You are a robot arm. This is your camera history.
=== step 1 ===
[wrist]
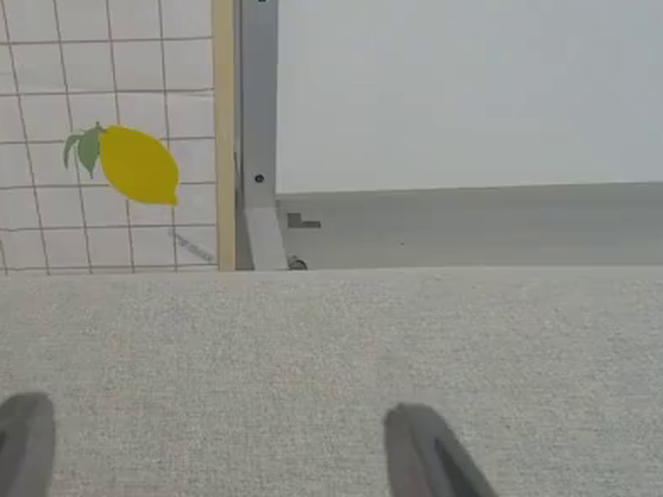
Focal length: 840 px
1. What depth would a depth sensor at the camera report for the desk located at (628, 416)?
0.328 m
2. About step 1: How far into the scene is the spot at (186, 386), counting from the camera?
0.323 m
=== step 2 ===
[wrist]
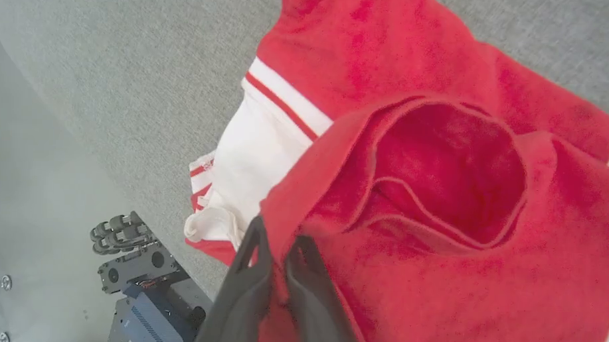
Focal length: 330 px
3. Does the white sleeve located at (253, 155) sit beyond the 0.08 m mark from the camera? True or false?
true
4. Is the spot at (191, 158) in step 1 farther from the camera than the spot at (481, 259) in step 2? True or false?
true
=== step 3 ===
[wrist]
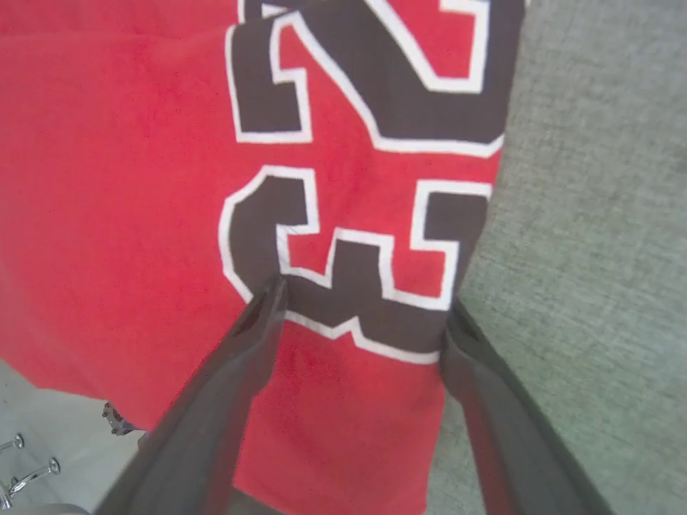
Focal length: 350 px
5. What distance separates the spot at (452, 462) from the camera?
0.107 m
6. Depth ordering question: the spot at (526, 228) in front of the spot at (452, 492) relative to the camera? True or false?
true
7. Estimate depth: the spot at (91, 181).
0.127 m
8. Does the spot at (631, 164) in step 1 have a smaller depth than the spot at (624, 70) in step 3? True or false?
false
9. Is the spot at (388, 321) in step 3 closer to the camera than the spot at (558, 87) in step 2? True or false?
true
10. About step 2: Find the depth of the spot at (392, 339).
0.128 m
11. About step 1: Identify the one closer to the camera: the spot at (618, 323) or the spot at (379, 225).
the spot at (618, 323)
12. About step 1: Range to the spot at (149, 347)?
0.347 m
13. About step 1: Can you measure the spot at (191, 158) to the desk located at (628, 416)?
0.643 m
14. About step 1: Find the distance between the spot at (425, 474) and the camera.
0.097 m
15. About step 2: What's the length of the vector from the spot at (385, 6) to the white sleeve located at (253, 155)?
0.082 m
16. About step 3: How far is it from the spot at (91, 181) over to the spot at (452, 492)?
0.163 m
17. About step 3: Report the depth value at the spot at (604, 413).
0.084 m
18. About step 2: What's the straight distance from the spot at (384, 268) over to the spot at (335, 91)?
0.075 m
